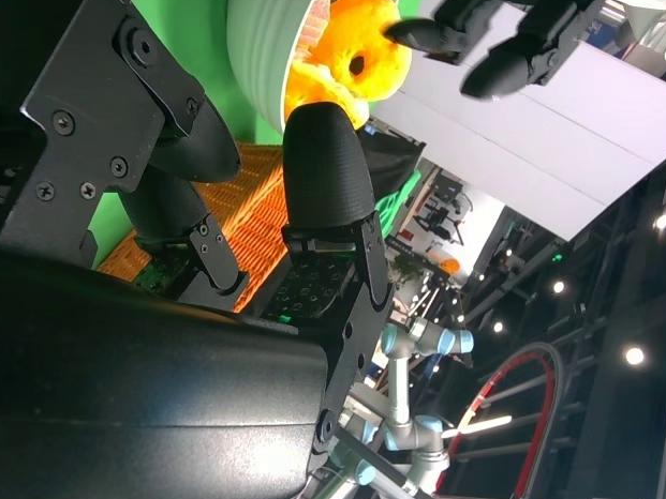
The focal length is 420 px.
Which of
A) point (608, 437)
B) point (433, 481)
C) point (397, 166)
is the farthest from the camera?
point (608, 437)

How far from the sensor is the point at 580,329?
14.285 ft

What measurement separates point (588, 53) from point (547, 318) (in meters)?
3.76

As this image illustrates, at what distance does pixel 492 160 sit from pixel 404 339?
1709 millimetres

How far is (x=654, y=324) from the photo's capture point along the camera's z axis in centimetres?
340.2

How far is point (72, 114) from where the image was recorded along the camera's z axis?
0.202ft

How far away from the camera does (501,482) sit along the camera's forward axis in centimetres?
424.8

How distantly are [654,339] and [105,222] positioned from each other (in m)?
4.16

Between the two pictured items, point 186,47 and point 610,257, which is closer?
point 186,47

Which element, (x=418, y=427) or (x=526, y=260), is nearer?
(x=418, y=427)

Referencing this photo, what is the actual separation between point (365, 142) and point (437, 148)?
178.5 centimetres

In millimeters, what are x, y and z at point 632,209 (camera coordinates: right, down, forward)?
(3429, -462, 4638)

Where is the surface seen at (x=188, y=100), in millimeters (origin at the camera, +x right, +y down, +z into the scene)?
(-28, -29, 81)

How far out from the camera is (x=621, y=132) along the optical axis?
7.480 ft

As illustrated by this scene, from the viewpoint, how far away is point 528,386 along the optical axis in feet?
15.57

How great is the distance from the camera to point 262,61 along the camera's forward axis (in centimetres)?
32.9

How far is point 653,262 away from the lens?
3.84 meters
